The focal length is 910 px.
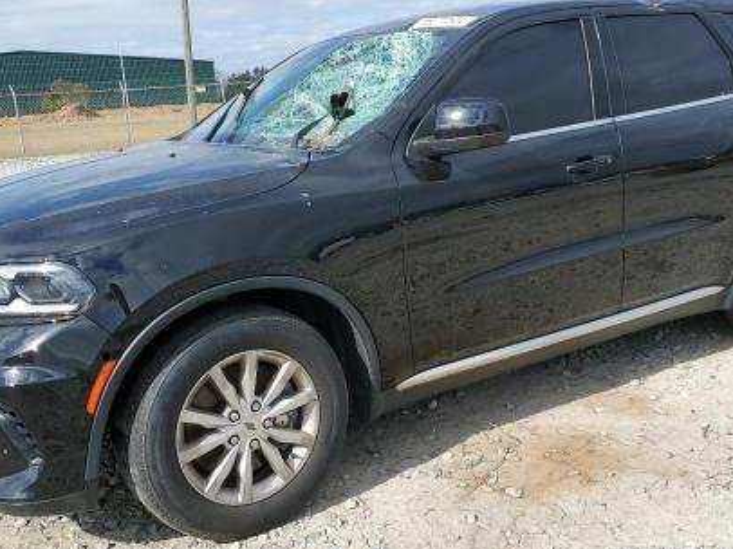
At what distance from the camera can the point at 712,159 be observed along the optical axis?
4.39 m

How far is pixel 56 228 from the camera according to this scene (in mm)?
2975

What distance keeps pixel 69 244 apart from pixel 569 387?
2618 mm

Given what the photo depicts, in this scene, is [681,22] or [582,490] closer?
[582,490]

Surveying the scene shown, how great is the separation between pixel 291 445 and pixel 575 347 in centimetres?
146

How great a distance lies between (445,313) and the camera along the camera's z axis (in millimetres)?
3623

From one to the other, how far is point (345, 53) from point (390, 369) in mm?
1633

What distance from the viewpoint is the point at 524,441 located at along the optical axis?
3947 mm

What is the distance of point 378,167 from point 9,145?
96.1 ft

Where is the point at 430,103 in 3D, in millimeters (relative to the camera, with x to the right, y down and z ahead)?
(257, -685, 3631)

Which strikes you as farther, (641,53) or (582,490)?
(641,53)

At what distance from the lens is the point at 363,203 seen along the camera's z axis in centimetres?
339

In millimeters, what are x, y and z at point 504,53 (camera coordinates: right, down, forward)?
(592, -948, 3875)

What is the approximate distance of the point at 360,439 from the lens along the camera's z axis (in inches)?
162

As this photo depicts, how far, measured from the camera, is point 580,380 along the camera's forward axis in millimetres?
4609

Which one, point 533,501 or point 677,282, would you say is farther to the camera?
point 677,282

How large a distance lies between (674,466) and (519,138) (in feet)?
4.85

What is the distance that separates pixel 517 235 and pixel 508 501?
1.07 meters

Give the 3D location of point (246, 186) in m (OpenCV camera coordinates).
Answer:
(-0.43, -0.31, 3.25)

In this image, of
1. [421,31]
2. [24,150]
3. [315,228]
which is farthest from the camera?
[24,150]

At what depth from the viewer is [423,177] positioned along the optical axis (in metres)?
3.53

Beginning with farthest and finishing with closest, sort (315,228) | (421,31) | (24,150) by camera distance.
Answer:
(24,150) > (421,31) > (315,228)

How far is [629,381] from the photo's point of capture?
4565 mm
